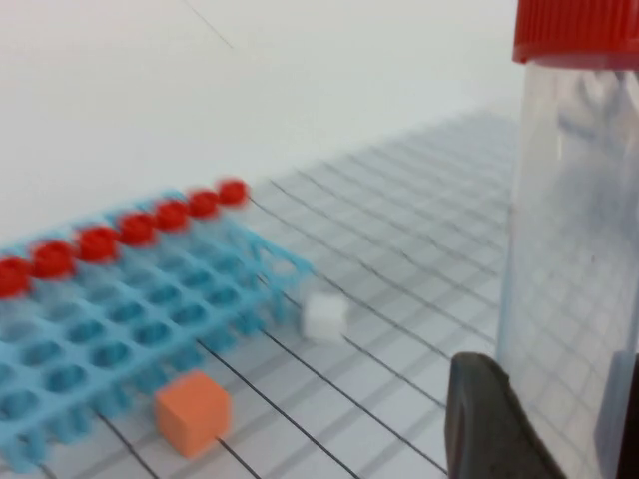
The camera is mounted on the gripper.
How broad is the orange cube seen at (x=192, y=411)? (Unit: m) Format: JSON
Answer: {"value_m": 0.050}
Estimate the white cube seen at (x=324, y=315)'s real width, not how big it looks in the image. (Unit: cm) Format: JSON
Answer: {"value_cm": 4.0}
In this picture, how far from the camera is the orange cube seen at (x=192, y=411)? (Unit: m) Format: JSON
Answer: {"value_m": 0.396}
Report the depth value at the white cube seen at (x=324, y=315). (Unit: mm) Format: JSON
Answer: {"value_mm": 516}
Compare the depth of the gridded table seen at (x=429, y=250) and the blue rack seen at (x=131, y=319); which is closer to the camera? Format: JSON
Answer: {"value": "blue rack"}
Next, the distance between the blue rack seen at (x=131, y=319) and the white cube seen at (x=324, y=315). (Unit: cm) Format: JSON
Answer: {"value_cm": 15.6}
